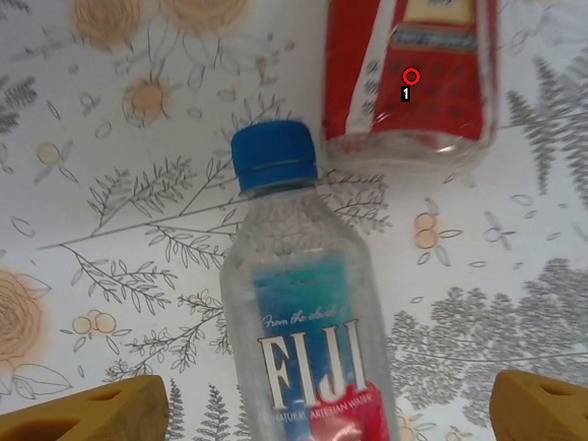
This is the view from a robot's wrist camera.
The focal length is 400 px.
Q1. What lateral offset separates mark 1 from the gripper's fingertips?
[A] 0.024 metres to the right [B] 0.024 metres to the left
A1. [A] 0.024 metres to the right

